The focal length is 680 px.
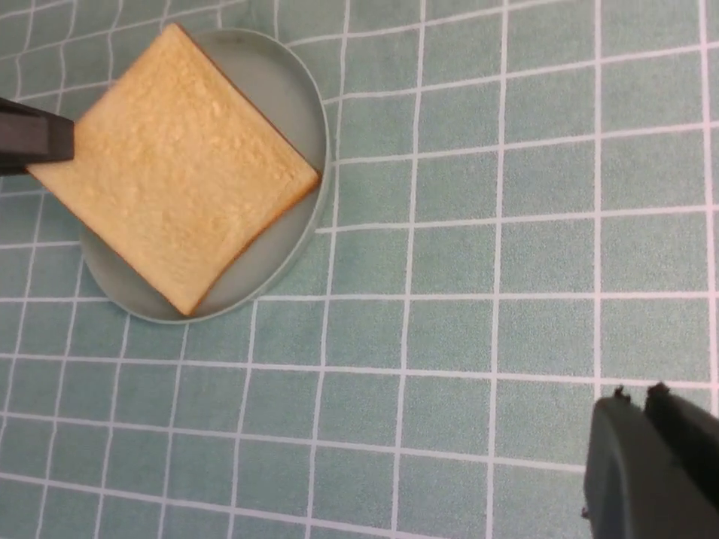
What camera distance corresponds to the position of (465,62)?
394 mm

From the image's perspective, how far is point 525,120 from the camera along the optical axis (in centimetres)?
37.1

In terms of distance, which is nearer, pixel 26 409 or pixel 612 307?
pixel 612 307

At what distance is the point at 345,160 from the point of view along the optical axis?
415 mm

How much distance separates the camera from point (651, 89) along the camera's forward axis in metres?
0.35

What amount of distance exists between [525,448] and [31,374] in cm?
33.9

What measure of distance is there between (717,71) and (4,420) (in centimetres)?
48.6

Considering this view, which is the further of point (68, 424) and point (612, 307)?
point (68, 424)

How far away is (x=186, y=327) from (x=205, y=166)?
103mm

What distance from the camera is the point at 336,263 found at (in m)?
0.40

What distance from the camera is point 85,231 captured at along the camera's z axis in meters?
0.47

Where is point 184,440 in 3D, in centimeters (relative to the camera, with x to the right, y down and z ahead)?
(-10.6, 10.3, 41.3)

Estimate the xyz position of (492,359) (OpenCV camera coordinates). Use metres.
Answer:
(0.069, 0.046, 0.349)

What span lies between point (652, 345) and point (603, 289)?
35 mm

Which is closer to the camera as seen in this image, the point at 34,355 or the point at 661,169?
the point at 661,169

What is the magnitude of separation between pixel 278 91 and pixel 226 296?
133mm

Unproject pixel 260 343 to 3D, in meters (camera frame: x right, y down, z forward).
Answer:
(-0.059, 0.044, 0.408)

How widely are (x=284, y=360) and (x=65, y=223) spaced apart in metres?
0.21

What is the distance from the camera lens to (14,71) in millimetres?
543

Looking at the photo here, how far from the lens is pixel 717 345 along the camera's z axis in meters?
0.31

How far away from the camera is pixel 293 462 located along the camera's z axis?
382 mm
